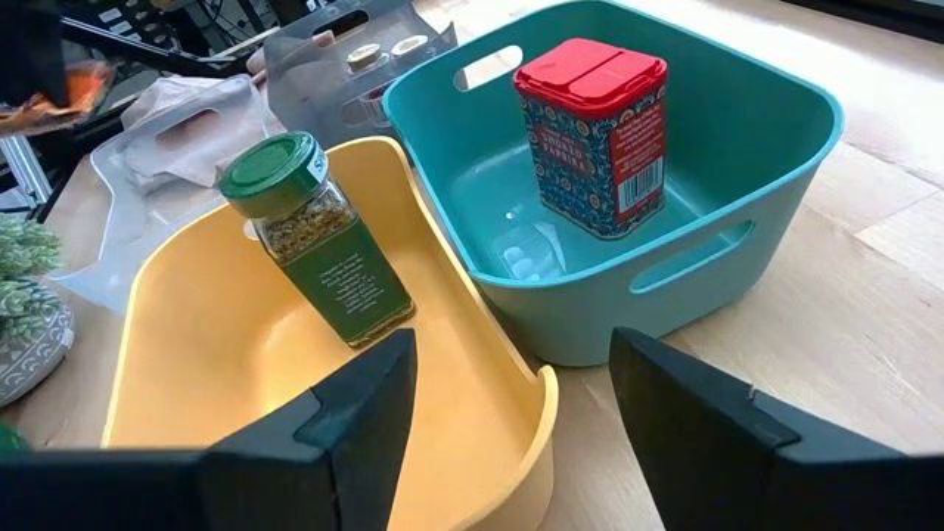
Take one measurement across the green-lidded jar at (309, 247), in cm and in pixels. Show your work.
Physical size ≈ 4.1 cm
Endpoints: (282, 268), (356, 212)
Size in pixels = √((356 - 282)² + (268 - 212)²) = 93 px
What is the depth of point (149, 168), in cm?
49.3
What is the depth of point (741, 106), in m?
0.20
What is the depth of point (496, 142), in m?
0.33
